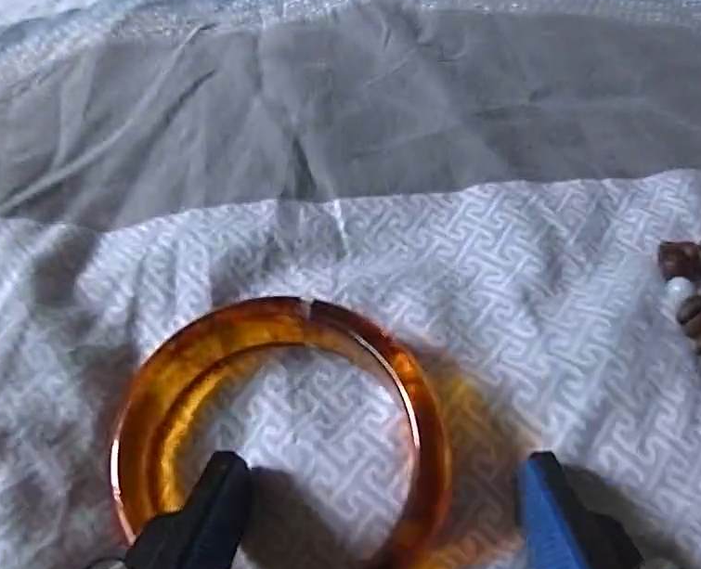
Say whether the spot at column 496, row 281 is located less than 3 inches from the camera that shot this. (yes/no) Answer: No.
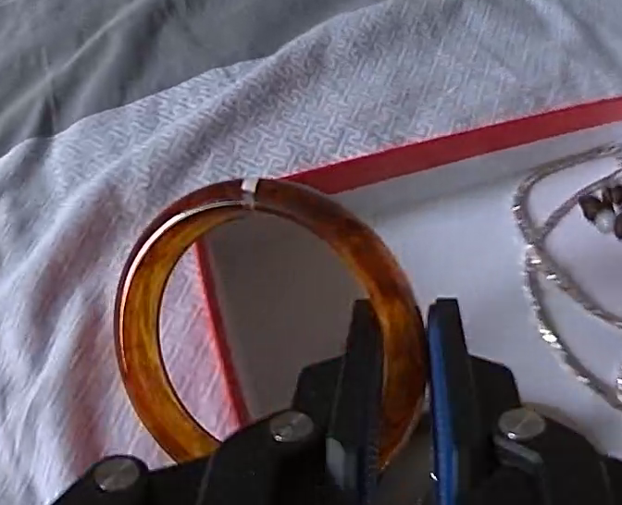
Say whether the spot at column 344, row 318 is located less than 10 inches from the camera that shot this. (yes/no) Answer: Yes.
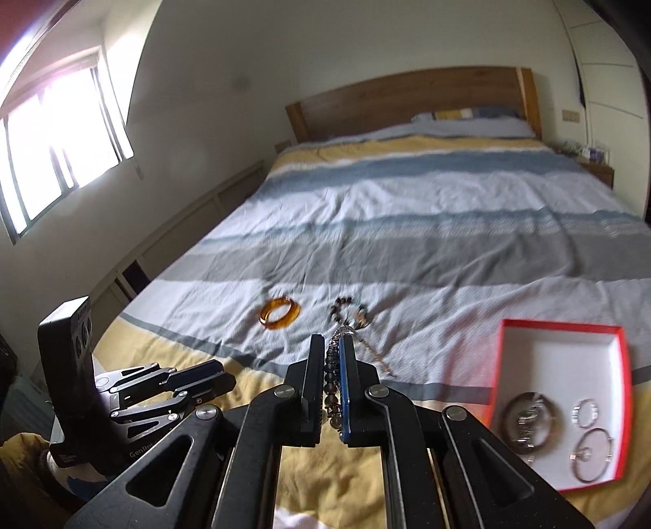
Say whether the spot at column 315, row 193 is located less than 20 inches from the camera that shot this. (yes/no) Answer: No.
